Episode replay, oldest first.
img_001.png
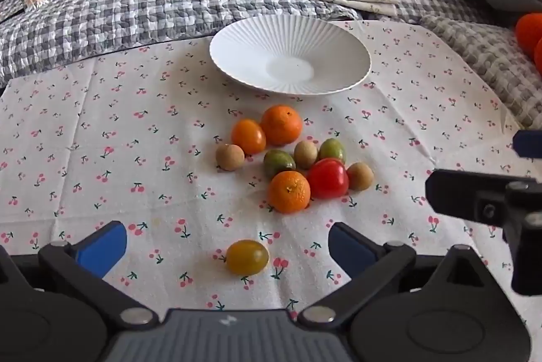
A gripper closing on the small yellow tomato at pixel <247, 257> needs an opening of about 3.4 cm.
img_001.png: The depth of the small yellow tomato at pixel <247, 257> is 22.5 cm.
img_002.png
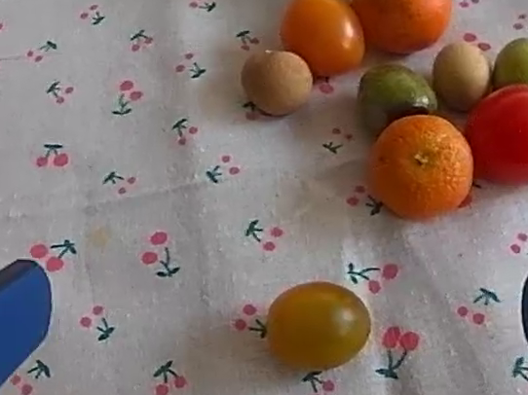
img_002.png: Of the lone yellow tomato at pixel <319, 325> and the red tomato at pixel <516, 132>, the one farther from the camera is the red tomato.
